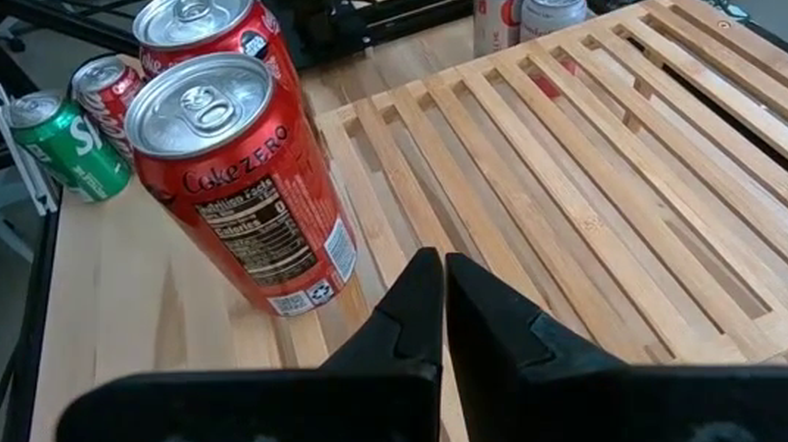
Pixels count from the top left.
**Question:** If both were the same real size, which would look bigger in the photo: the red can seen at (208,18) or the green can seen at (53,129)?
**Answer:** the red can

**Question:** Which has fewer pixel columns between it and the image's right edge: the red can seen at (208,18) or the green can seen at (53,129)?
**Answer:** the red can

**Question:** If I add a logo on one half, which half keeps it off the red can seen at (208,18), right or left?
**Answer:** right

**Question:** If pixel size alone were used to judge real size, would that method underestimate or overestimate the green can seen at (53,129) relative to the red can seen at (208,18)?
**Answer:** underestimate

